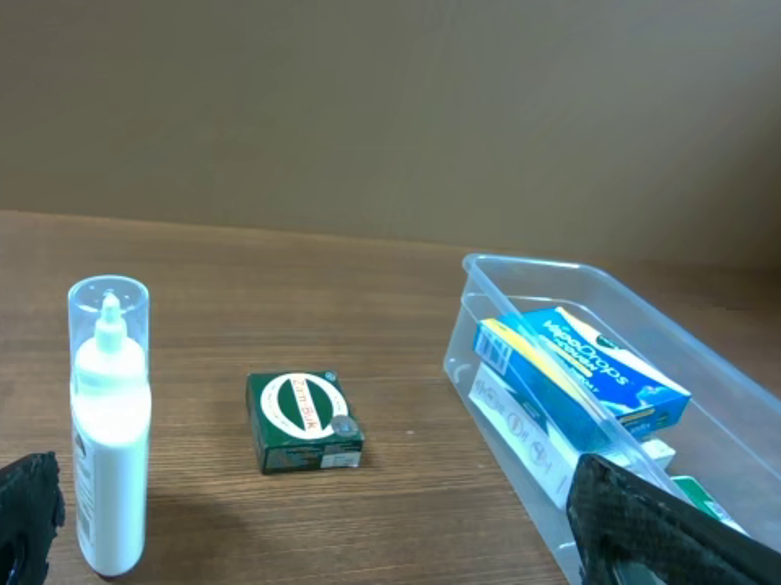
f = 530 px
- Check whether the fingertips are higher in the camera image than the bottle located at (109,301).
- No.
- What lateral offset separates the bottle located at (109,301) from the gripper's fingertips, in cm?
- 8 centimeters to the left.
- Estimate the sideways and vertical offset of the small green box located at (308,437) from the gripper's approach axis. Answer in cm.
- 1 centimeter to the left / 14 centimeters down.
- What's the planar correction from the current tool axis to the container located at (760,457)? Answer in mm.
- Move the gripper 255 millimeters to the right and 146 millimeters down.
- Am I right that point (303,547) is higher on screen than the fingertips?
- No.
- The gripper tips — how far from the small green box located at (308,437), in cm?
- 22 centimeters.
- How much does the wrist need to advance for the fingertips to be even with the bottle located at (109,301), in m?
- 0.11 meters.
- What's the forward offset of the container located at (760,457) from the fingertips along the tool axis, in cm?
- 16 centimeters.
